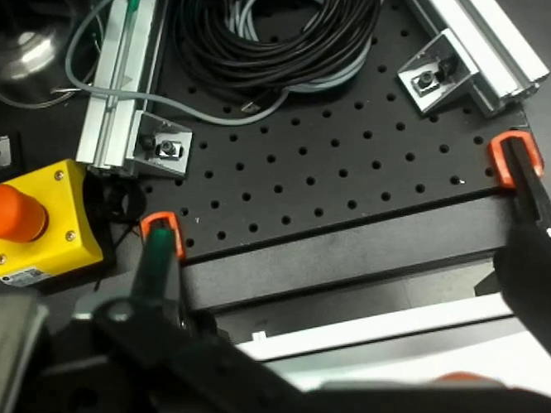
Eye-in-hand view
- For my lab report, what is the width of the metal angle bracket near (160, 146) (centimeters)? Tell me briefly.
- roughly 4.9cm
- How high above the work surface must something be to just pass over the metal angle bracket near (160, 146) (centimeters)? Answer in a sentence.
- It reaches 5.1cm.
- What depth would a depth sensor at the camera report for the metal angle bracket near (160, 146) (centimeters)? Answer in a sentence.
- That's 48.2cm.
